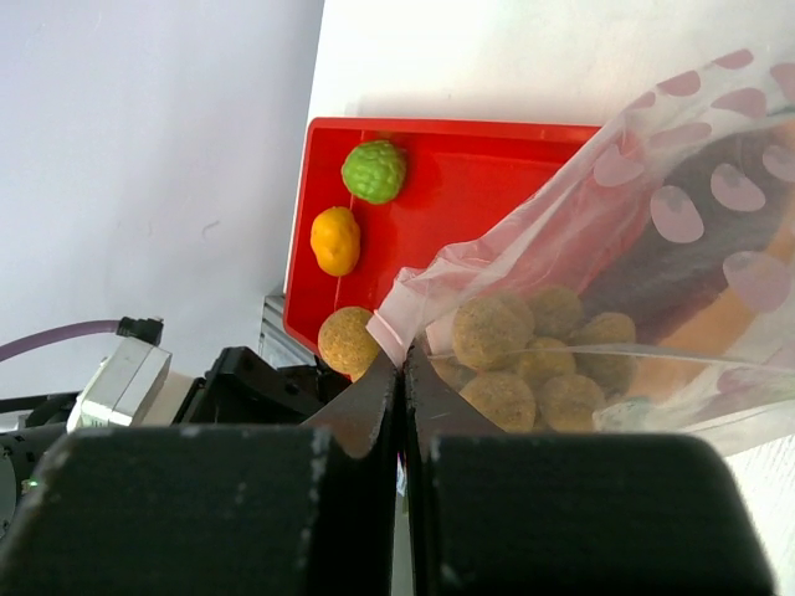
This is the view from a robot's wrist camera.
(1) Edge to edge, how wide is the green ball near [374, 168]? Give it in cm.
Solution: 7.0 cm
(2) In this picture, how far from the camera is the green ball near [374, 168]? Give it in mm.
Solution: 550 mm
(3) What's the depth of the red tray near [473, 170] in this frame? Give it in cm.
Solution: 51.9 cm
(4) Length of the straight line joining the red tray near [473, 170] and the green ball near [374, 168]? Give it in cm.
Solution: 11.3 cm
